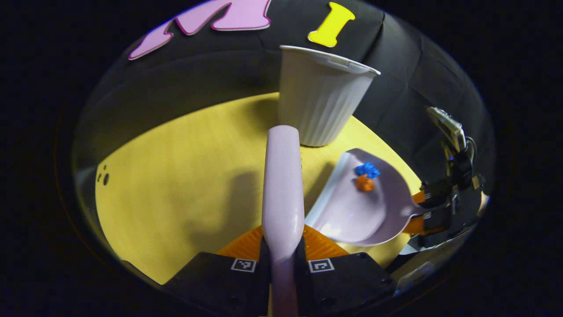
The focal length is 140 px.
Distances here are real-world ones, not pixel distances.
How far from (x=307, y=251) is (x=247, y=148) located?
278 mm

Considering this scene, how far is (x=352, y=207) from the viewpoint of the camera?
24.9 centimetres

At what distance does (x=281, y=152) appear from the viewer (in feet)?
0.458

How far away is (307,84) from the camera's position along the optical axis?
202mm

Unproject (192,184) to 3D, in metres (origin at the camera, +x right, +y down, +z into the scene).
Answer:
(-0.182, 0.051, 0.246)

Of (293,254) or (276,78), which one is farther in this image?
(276,78)

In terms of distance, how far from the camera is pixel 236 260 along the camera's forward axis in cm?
6.6

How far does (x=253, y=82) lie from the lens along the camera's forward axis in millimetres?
371

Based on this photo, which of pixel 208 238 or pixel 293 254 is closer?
pixel 293 254

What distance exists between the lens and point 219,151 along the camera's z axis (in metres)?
0.303

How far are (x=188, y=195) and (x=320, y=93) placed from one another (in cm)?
33.0

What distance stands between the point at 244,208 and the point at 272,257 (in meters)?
0.159

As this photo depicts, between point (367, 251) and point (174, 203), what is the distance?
0.410m

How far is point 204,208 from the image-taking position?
0.223 m

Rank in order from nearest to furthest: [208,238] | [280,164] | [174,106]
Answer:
[280,164]
[208,238]
[174,106]

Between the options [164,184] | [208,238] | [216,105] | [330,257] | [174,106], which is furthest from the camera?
[216,105]

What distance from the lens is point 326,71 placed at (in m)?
0.161

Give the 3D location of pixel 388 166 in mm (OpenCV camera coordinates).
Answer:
(250, 9, 259)

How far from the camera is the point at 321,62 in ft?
0.471

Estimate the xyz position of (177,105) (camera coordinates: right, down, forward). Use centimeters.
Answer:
(-29.3, -18.2, 28.5)

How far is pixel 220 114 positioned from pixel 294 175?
14.36 inches

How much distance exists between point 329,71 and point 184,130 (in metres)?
0.386

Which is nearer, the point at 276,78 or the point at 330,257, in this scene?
the point at 330,257
